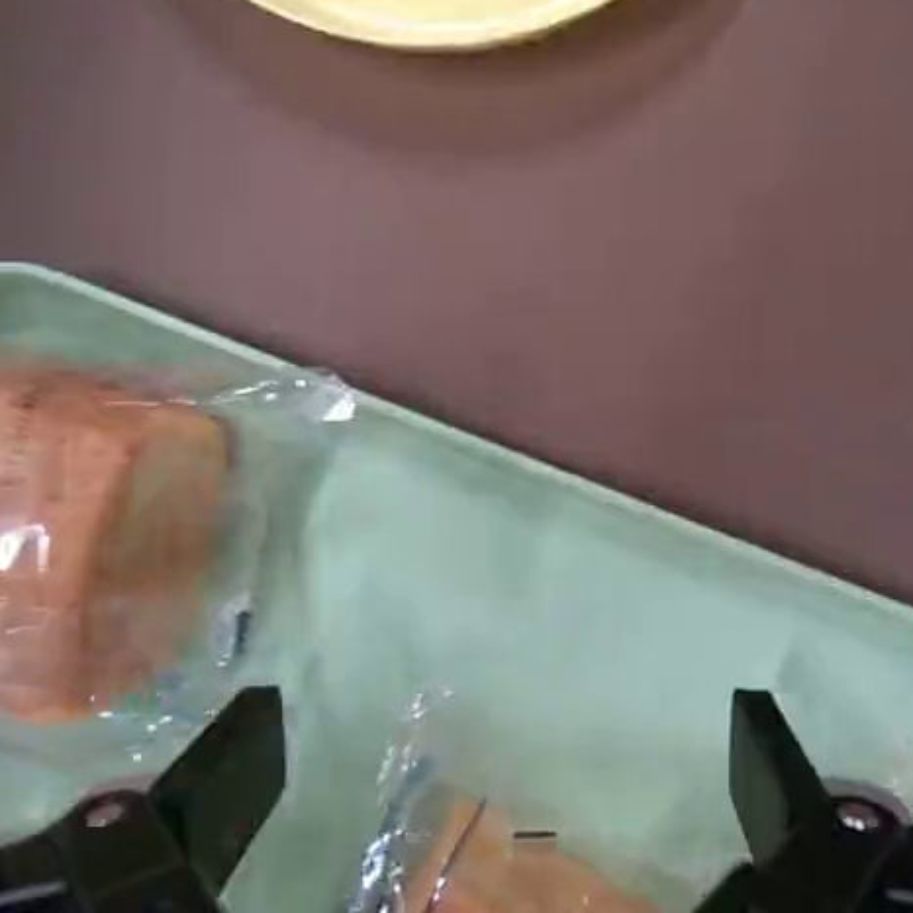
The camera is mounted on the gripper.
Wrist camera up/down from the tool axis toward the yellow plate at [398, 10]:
up
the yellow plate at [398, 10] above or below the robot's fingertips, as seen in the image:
above
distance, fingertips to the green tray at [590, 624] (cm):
5
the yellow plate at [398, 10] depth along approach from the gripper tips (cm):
6
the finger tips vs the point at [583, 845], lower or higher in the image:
higher
